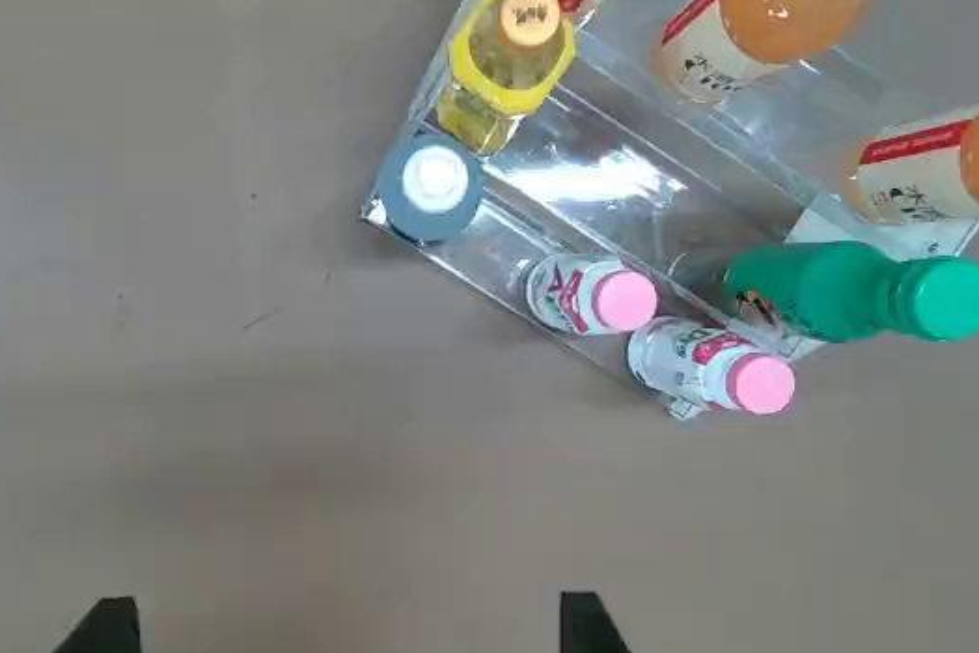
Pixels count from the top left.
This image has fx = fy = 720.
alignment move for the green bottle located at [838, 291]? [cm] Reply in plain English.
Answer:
27.5 centimeters to the right and 5.5 centimeters up to line up with the green bottle located at [838, 291].
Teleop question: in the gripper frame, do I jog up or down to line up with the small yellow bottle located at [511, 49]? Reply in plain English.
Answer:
In the gripper's frame, the vertical direction toward the small yellow bottle located at [511, 49] is up.
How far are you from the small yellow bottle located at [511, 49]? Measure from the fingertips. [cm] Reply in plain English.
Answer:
About 28.6 centimeters from the small yellow bottle located at [511, 49].
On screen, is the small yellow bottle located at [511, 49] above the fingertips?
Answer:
Yes.
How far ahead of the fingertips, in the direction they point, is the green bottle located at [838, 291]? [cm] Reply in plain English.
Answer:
Looks like 28.8 centimeters.
